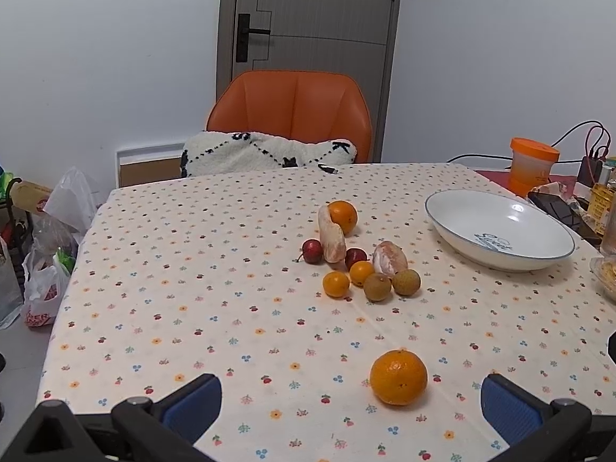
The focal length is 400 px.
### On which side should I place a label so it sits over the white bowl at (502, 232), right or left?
Right.

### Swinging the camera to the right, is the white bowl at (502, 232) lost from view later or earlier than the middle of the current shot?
Later.

